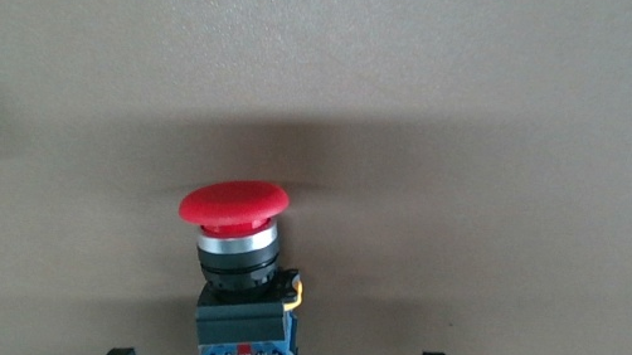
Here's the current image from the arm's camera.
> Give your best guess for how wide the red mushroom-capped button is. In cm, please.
Approximately 3.6 cm.
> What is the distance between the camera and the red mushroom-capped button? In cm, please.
16.6 cm from the camera.
